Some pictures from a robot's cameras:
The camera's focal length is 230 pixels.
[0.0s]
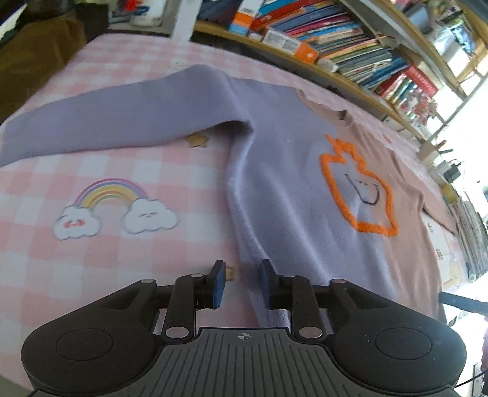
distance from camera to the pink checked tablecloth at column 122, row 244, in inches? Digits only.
5.9
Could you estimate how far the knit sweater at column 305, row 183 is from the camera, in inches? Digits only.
9.5
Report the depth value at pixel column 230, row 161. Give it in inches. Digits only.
9.0
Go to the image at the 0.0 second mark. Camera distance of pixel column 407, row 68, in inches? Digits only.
20.1
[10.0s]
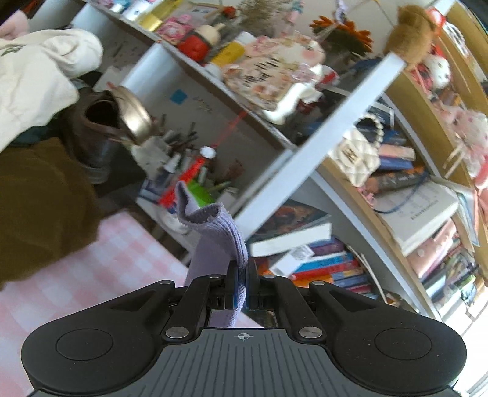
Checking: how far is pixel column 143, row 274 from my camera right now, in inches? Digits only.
12.5
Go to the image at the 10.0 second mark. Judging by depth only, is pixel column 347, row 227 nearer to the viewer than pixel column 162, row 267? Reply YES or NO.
NO.
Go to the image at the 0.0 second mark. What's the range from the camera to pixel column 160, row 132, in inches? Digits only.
8.4
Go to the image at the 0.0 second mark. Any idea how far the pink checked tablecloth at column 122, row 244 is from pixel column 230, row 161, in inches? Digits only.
5.2
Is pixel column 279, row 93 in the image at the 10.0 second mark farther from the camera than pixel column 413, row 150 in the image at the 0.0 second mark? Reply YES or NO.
NO.
